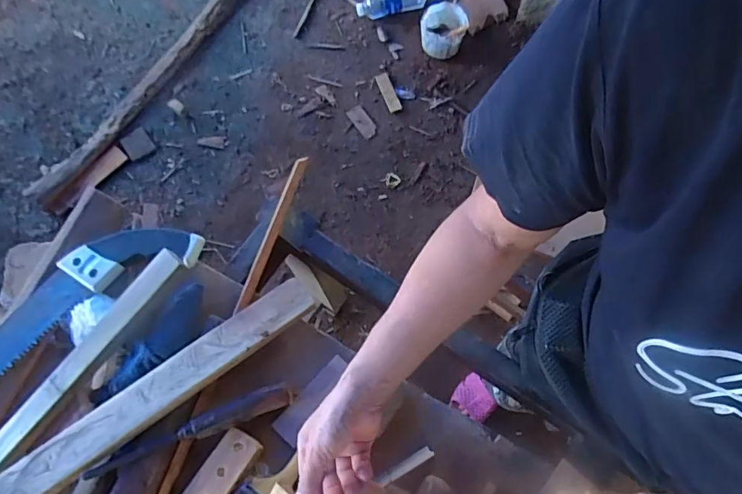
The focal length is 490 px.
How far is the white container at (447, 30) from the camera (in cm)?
143.2
